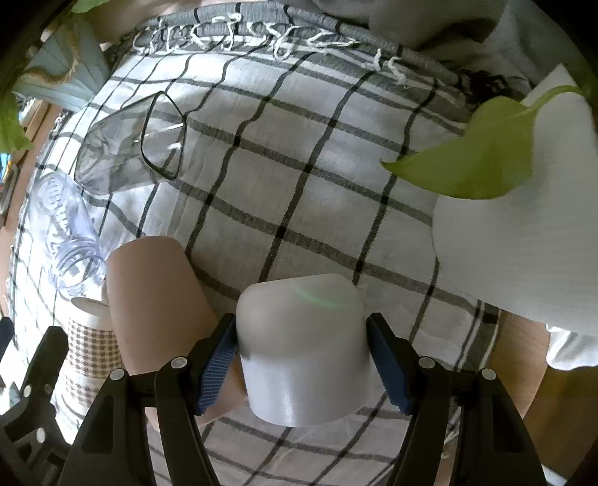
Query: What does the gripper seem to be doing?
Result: Gripping a rounded object
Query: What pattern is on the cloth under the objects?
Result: The cloth has a pattern of dark crossing lines on a pale background.
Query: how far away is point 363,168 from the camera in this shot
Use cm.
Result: 16.5
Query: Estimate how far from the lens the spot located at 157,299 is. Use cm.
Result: 9.9
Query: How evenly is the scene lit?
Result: Unevenly, with bright and shadowed areas
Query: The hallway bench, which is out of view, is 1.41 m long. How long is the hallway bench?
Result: The hallway bench is 1.41 m long.
